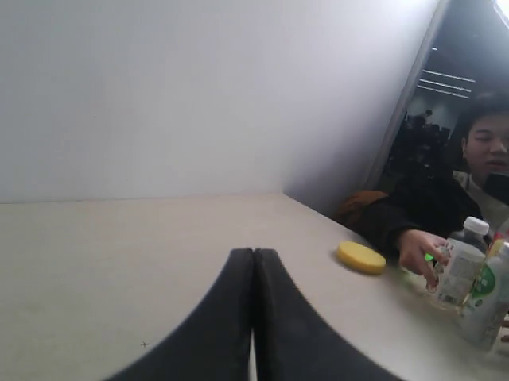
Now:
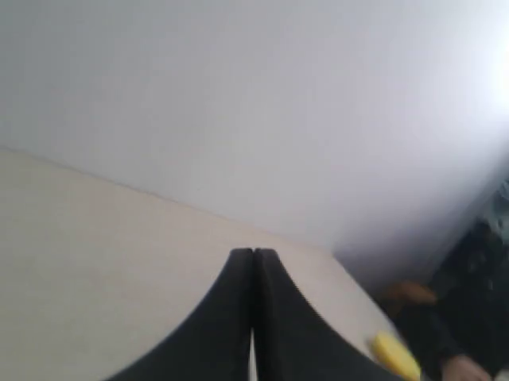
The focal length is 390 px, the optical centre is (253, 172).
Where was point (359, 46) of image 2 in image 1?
out of view
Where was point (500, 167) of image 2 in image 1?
[410, 59]
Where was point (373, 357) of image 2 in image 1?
[339, 267]
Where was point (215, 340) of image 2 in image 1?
on the gripper
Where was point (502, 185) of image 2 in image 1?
[416, 75]
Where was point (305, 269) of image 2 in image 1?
[258, 211]
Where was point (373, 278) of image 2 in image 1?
[325, 198]
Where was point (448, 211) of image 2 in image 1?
[375, 115]
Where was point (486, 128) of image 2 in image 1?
[387, 25]
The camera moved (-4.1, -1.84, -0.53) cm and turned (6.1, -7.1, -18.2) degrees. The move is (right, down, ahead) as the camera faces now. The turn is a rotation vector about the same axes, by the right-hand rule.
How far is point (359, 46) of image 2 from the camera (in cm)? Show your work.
Same point in image 1: out of view, so can't triangulate
Depth by eye ≈ 82.6 cm
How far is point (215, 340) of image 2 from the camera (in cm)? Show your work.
Same point in image 1: it moves with the camera, so can't triangulate
Depth by eye ≈ 7.0 cm
